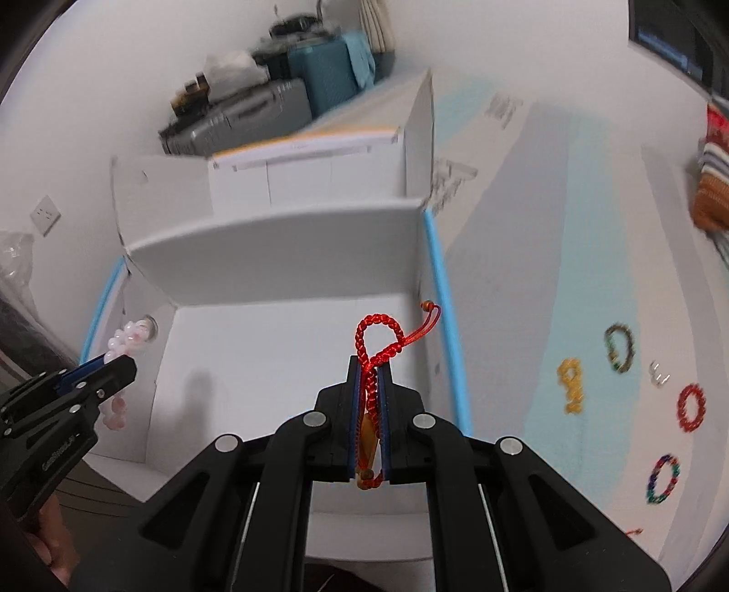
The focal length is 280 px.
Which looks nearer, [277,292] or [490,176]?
[277,292]

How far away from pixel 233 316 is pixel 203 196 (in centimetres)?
25.2

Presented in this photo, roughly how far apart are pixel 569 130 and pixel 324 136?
2.574 ft

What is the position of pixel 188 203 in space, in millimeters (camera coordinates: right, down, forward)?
(-293, -149, 358)

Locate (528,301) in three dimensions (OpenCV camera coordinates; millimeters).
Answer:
(182, 5, 293)

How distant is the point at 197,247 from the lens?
24.1 centimetres

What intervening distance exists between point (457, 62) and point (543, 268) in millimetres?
1045

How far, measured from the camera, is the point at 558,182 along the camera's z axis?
1.487 ft

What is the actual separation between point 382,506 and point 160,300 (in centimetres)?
35.2

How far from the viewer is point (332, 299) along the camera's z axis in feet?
1.024

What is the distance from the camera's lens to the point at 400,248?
0.821 feet

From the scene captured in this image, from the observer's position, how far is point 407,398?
91 mm

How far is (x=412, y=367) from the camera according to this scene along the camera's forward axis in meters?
0.260

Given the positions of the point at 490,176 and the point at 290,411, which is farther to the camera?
the point at 490,176

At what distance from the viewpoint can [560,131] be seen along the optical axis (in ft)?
1.970

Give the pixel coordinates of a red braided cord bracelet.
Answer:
[376, 336]

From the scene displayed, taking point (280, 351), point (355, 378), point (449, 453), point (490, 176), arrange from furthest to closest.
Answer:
point (490, 176) > point (280, 351) > point (355, 378) > point (449, 453)

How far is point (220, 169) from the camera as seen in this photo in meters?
0.407
